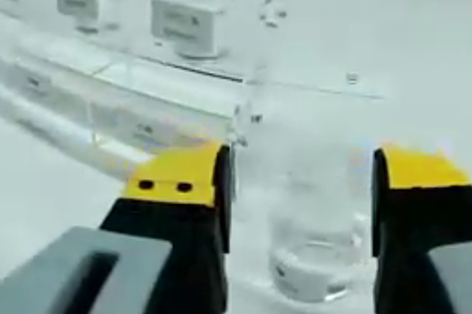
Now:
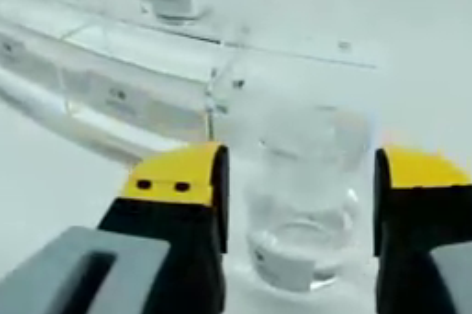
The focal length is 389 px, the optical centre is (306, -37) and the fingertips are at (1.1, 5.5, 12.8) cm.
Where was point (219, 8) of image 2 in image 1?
[237, 47]
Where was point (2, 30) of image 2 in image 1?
[27, 64]
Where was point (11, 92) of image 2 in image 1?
[38, 124]
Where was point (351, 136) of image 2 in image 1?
[362, 164]
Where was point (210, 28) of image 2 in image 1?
[230, 66]
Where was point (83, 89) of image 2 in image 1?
[111, 123]
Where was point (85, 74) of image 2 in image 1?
[114, 109]
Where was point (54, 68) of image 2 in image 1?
[81, 103]
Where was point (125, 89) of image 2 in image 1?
[153, 124]
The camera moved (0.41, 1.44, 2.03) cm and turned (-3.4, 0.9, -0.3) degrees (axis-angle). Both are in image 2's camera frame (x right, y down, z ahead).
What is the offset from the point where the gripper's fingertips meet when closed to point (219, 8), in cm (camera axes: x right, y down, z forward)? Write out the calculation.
Same point in image 1: (237, 47)
Lens distortion: too large to triangulate
Estimated depth ≈ 24.3 cm
Right of the camera ≈ -5.6 cm
Down from the camera ≈ 2.9 cm
From the fingertips = (right, down, depth) - fingertips = (-5.6, 2.9, 24.3) - (1.1, 5.5, 12.8) = (-6.7, -2.6, 11.5) cm
Is that point where the fingertips would close? no
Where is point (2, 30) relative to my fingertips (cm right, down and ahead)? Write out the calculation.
Same point in image 1: (27, 64)
Lens distortion: too large to triangulate
Estimated depth ≈ 22.5 cm
Right of the camera ≈ -23.1 cm
Down from the camera ≈ 5.1 cm
From the fingertips = (right, down, depth) - fingertips = (-23.1, 5.1, 22.5) - (1.1, 5.5, 12.8) = (-24.2, -0.4, 9.7) cm
Is that point where the fingertips would close? no
